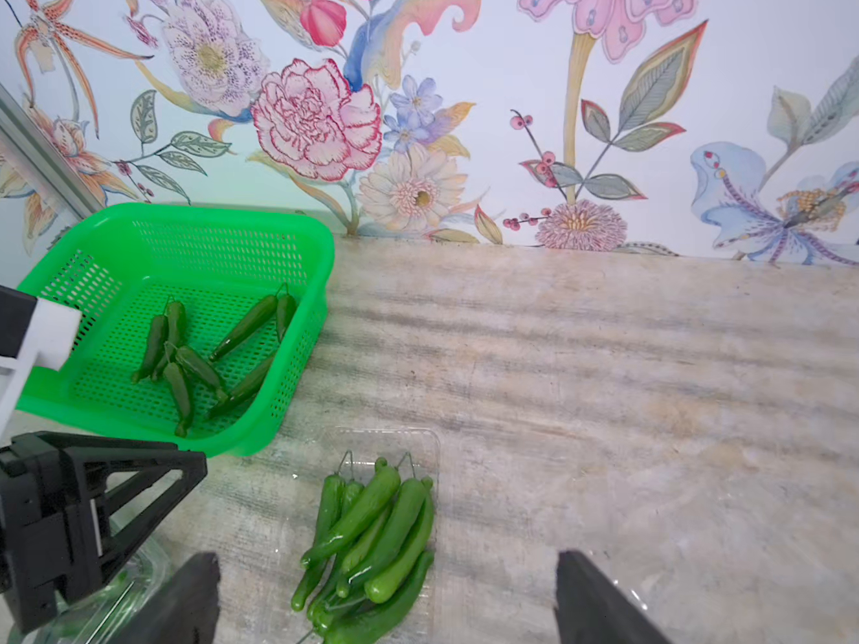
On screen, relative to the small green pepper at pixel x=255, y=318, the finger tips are lower.
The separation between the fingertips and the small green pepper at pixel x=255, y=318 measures 450 millimeters.
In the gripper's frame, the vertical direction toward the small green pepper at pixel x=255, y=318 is down.
